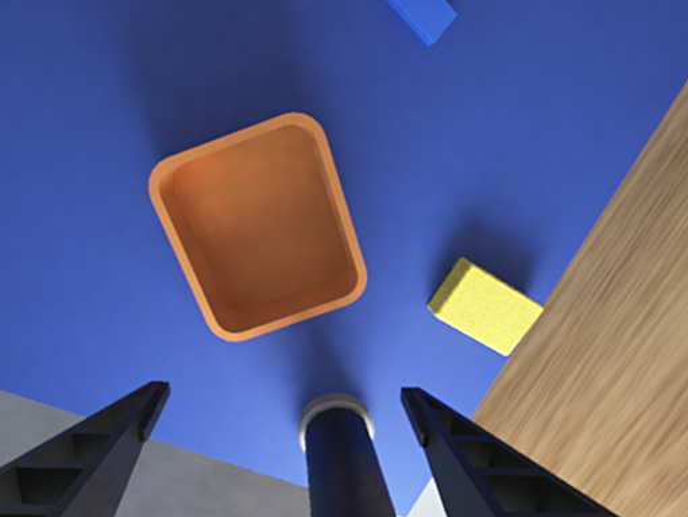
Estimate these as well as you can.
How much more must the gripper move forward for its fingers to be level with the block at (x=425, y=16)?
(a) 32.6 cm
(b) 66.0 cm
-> a
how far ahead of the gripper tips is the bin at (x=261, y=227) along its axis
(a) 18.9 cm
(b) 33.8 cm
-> b
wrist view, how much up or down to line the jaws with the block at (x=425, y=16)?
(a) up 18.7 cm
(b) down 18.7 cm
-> a
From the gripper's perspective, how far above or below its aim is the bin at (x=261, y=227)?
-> Up 0.6 cm.
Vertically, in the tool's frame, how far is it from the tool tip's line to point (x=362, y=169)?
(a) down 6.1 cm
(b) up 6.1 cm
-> b
